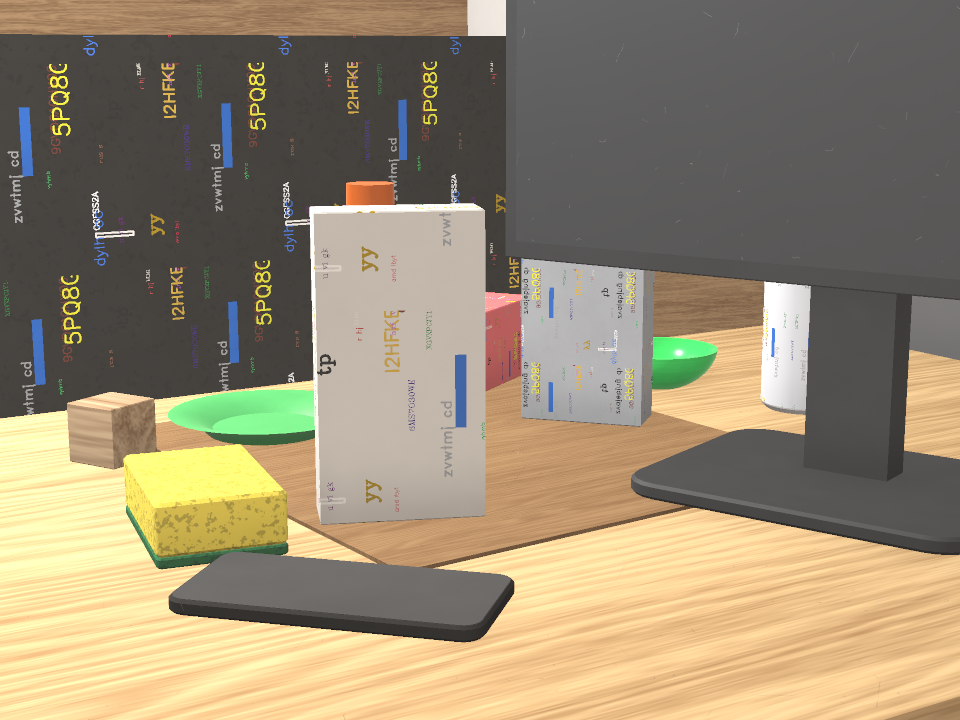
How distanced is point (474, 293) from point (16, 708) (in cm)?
35.0

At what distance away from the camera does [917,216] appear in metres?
0.885

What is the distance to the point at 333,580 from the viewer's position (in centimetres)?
77.3

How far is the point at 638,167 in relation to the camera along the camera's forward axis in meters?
0.992

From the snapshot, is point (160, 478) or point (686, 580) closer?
point (686, 580)

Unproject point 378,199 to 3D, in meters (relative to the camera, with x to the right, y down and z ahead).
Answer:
(-0.062, -0.098, 0.941)

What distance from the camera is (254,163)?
1.524 meters

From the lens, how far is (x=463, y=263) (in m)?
0.866

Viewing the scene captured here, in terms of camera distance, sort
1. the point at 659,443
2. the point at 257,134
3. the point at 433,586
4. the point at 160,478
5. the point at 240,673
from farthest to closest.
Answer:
the point at 257,134 > the point at 659,443 > the point at 160,478 > the point at 433,586 > the point at 240,673

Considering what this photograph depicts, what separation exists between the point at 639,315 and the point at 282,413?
0.273m

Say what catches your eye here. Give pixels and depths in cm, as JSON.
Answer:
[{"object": "cube", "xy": [110, 429], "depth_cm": 100.5}, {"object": "box", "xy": [399, 361], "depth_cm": 87.1}]

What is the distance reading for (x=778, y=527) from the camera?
885 millimetres

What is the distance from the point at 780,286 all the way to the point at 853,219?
0.787ft

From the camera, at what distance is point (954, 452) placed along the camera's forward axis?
3.443ft

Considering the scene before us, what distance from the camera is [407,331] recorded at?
0.869 metres

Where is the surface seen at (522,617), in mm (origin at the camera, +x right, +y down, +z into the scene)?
(21, 125, 745)

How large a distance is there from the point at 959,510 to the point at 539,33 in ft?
1.345

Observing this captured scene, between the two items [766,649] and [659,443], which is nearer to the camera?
[766,649]
